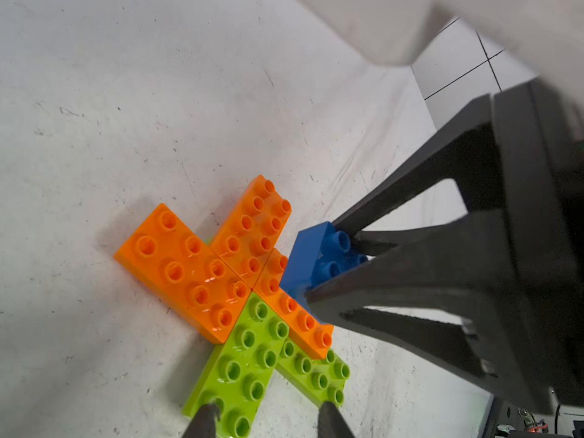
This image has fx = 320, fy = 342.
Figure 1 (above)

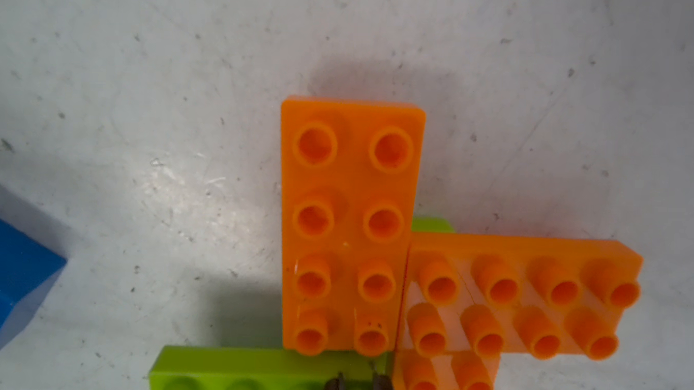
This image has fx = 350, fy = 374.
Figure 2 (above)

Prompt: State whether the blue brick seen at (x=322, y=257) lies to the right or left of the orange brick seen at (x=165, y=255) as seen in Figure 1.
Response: Right

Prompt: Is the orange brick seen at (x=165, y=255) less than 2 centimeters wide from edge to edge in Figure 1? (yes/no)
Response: No

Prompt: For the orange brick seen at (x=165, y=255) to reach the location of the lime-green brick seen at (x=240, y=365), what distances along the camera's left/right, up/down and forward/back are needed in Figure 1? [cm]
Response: Right 3.3 centimeters, down 4.9 centimeters and forward 0.7 centimeters

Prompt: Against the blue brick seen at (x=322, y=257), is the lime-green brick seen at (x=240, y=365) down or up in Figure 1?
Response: Down

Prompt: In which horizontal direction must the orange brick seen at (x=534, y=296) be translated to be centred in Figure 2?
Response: Left

